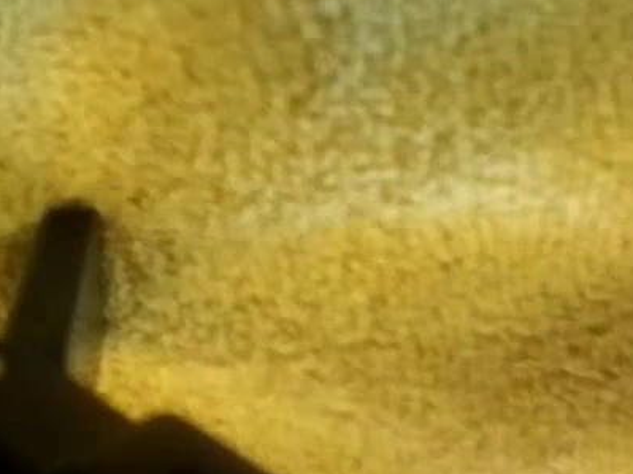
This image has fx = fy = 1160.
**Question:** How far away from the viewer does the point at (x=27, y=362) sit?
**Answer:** Roughly 11.6 centimetres from the viewpoint.

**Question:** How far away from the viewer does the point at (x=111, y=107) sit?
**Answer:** Roughly 13.8 centimetres from the viewpoint.

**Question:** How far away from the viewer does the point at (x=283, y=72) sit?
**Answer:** Roughly 13.5 centimetres from the viewpoint.

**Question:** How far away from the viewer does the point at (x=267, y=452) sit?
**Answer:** Roughly 17.7 centimetres from the viewpoint.

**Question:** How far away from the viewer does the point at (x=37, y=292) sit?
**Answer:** Roughly 13.0 centimetres from the viewpoint.

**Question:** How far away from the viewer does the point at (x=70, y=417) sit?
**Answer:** Roughly 10.5 centimetres from the viewpoint.

